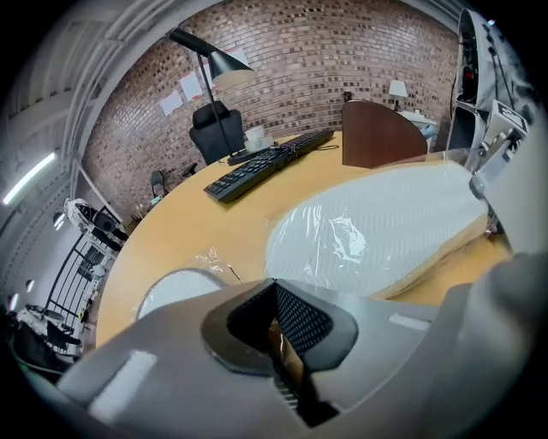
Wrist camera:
Operator: checking depth order, the point at [348, 179] or the point at [324, 160] nearer the camera?
A) the point at [348, 179] B) the point at [324, 160]
Robot: A
Operator: checking depth order, the point at [347, 110] or the point at [220, 136] nearer the camera?
A) the point at [220, 136] B) the point at [347, 110]
Robot: B
Operator: checking depth order, the point at [176, 146] or the point at [296, 181] nearer the camera?
A) the point at [176, 146] B) the point at [296, 181]
Robot: B
Operator: Along the viewing direction, how far away is the point at [374, 147]?
A) 17.9 cm B) 11.8 cm
Robot: A
Operator: How far is the point at [374, 147] away from the point at [220, 136]?
A) 127.7 cm B) 81.1 cm
Robot: A
Operator: Q: distance between the point at [296, 181] and the point at [347, 110]?
A) 23.1 cm B) 16.1 cm C) 33.1 cm D) 11.3 cm
Robot: B
